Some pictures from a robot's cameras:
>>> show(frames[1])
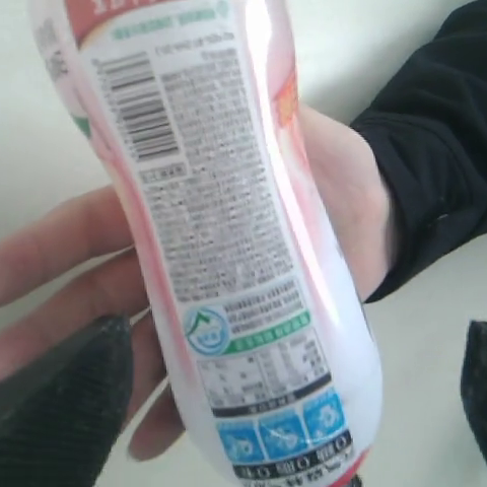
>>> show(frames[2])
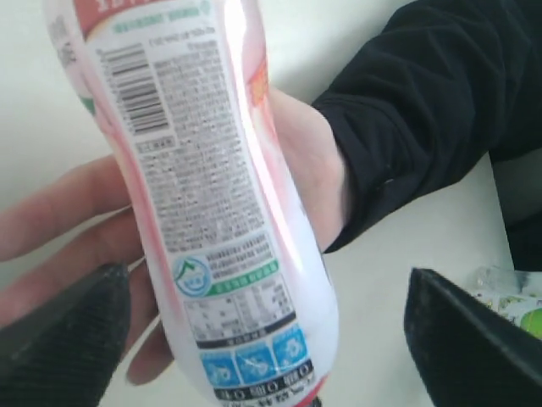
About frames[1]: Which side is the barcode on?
Left
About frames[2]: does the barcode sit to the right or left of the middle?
Left
